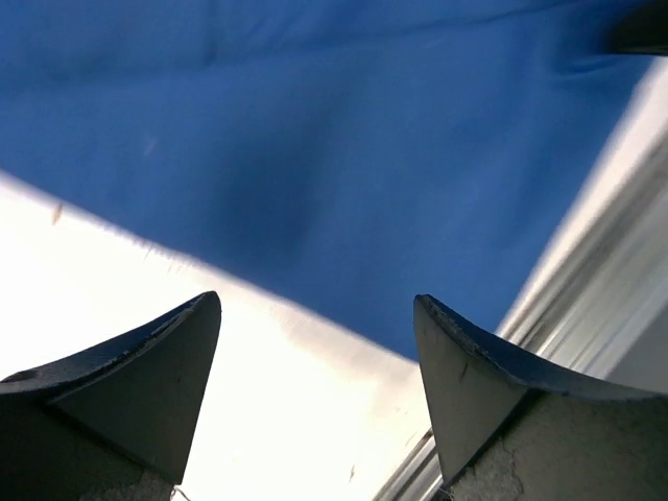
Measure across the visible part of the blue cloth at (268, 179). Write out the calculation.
True size ≈ 36.1 cm
Edges: (22, 179), (583, 179)
Size in pixels = 583 − 22 = 561 px
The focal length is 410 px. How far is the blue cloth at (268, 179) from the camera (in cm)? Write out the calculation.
Depth = focal length × true size / size in pixels = 410 × 36.1 / 561 = 26.4 cm
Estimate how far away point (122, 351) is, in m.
0.09
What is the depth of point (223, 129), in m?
0.25
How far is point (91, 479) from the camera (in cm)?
7.2
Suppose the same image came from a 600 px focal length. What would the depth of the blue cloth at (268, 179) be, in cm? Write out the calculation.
Depth = focal length × true size / size in pixels = 600 × 36.1 / 561 = 38.6 cm
